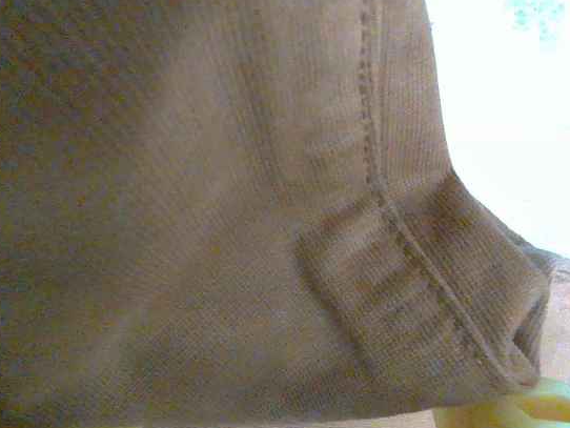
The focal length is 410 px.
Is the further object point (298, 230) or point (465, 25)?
point (465, 25)

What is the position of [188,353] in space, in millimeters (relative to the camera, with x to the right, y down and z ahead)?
(-22, 31, 90)

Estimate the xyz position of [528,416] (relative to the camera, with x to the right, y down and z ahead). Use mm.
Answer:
(41, 34, 69)

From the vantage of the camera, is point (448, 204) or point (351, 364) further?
point (448, 204)

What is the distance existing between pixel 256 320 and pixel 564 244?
20.4cm

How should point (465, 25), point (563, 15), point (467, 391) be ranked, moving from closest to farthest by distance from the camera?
point (467, 391) → point (465, 25) → point (563, 15)

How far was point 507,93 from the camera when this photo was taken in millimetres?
189

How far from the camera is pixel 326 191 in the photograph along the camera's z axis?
0.375 ft

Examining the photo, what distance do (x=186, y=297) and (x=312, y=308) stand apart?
0.031 meters

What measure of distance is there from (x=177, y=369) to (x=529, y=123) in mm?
198

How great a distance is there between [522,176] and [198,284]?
0.172 meters

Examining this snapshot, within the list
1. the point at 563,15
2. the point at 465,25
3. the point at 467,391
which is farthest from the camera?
the point at 563,15

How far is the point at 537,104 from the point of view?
0.206m

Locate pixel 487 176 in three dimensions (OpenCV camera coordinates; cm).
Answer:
(8.8, -1.6, 18.1)

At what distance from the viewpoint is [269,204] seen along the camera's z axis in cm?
11.0

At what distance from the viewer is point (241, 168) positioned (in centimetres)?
10.7

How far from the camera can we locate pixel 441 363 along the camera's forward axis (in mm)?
86

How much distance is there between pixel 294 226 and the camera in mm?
110

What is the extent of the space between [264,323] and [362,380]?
1.03 inches

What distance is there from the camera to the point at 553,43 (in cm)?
21.4

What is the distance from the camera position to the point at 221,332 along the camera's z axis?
0.094 metres

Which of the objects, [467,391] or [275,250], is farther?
[275,250]
